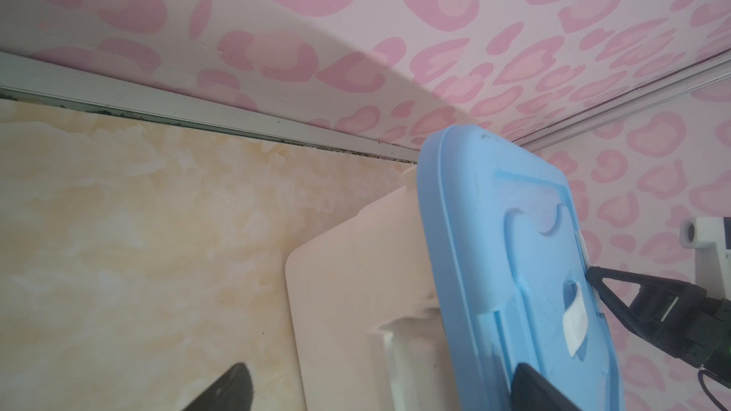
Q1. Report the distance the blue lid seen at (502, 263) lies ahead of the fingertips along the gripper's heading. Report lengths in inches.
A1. 1.0

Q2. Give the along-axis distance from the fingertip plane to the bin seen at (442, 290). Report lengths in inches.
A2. 0.6

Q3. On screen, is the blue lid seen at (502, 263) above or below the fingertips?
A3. above

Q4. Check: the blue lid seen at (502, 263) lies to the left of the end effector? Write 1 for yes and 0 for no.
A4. 0

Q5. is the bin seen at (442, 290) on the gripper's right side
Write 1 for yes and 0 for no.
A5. 1

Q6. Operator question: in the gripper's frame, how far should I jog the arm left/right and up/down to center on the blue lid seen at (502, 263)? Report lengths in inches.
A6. right 1.9 / up 1.1

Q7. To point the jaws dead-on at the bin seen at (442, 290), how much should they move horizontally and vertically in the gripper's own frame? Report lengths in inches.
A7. right 1.0 / up 0.9

